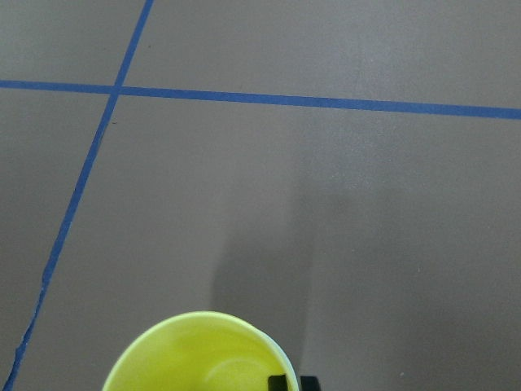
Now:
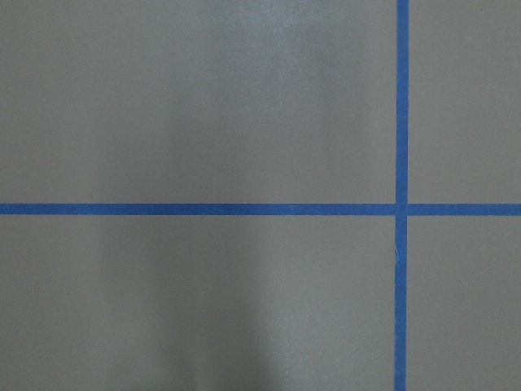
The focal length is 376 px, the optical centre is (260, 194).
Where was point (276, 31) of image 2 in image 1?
out of view
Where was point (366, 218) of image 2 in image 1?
[512, 124]
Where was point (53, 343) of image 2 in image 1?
[174, 210]
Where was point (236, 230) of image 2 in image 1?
[372, 126]
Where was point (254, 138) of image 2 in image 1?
[396, 52]
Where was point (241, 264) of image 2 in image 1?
[374, 156]
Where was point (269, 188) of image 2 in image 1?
[408, 92]
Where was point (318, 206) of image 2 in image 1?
[459, 110]
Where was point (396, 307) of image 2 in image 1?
out of view
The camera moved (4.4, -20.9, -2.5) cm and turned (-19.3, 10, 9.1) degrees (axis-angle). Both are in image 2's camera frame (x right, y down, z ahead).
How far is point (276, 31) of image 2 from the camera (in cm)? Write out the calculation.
Match in image 1: out of view, so can't triangulate
Depth ~ 32.1 cm
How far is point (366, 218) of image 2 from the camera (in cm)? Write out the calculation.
Match in image 1: (512, 124)
Lens distortion: small
Without the rotation = (512, 124) rotated by (19.3, -10, -9.1) degrees = (429, -45)
Parallax in y = -45 - 218 = -263 px
Pixels from centre = -45 - 194 = -239 px
Depth = (focal length * move down - pixels from centre * move ahead) / parallax = (376 * (-20.9) - (-239) * (-2.5)) / (-263) = (-7858.4 - 597.5) / (-263) = -8455.9 / (-263) = 32.2 cm
